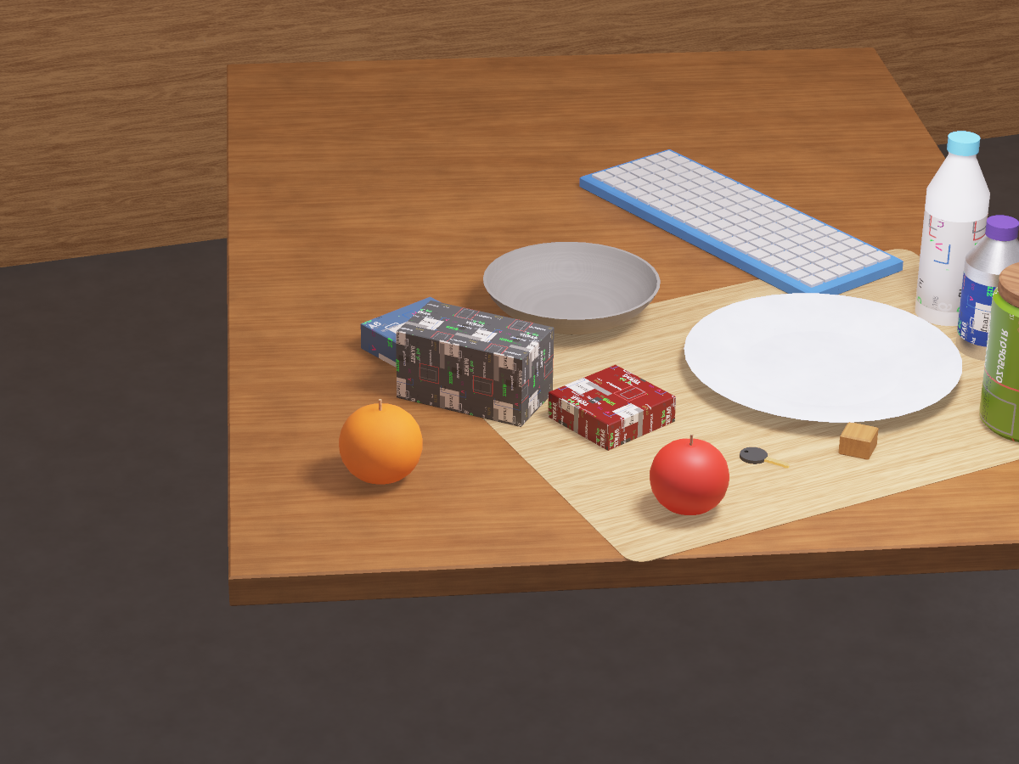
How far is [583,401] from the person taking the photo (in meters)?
2.206

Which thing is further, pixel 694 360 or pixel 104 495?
pixel 104 495

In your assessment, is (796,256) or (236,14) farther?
(236,14)

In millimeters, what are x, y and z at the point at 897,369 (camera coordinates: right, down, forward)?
(363, -12, 2314)

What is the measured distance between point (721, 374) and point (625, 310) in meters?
0.162

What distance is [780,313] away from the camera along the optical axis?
2397mm

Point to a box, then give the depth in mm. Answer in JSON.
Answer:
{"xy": [611, 407], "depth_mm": 2196}

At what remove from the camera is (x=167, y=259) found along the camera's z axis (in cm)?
446.0

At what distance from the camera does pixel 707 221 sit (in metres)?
2.571

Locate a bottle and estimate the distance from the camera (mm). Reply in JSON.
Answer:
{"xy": [950, 229], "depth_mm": 2355}

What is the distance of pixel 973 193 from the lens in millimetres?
2343

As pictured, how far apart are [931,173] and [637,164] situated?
1.077ft

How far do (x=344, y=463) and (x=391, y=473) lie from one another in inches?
1.76

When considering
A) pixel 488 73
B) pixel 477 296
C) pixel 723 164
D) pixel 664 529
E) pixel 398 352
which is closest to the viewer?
pixel 664 529

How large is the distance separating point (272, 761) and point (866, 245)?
43.89 inches

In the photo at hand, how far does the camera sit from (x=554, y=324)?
2.330 metres

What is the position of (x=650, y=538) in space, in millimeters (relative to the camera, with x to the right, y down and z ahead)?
(117, 130, 2054)

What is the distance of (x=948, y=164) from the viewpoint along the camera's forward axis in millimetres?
2347

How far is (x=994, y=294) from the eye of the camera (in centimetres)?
218.1
